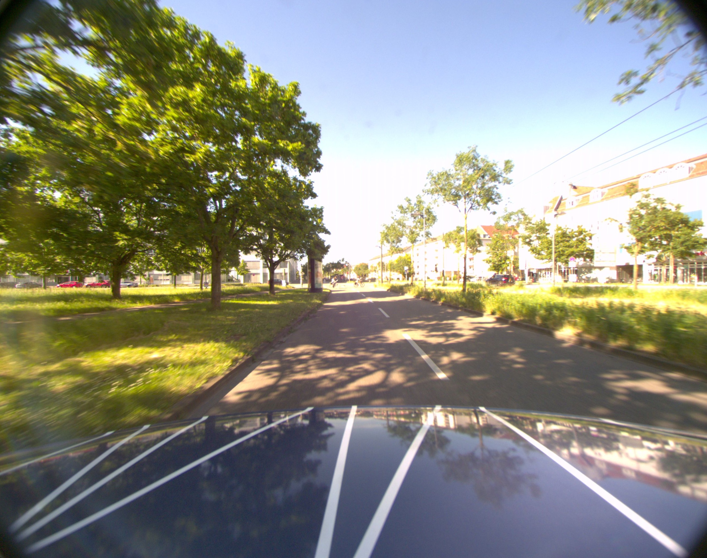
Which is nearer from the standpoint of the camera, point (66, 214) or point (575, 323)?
point (575, 323)

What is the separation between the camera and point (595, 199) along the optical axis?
1683 inches

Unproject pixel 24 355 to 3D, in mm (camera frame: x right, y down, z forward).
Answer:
(-5532, 1229, 4153)

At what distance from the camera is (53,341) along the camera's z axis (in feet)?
16.4

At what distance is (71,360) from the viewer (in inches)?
179

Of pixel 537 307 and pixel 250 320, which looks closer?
pixel 537 307

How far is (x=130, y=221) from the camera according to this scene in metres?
17.3

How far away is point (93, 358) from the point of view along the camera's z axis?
4.83m

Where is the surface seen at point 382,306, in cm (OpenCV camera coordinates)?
(157, 141, 1405)

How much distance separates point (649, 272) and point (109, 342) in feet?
203

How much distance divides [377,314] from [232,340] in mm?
6618

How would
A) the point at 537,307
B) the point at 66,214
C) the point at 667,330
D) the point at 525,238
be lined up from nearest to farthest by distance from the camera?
the point at 667,330 → the point at 537,307 → the point at 66,214 → the point at 525,238

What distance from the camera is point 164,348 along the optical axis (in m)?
5.52

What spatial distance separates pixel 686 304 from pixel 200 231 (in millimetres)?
20096

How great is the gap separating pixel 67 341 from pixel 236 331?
321 centimetres

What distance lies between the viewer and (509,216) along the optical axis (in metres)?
22.6

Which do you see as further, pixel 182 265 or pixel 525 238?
pixel 525 238

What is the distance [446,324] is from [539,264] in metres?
56.2

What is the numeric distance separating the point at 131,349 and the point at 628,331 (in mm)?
9883

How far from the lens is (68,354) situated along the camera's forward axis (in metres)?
4.65

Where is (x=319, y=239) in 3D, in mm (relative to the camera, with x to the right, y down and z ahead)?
(-2866, -3409, 20123)

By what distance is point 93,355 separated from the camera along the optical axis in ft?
16.1

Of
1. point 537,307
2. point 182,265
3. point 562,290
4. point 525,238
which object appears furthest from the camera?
point 525,238
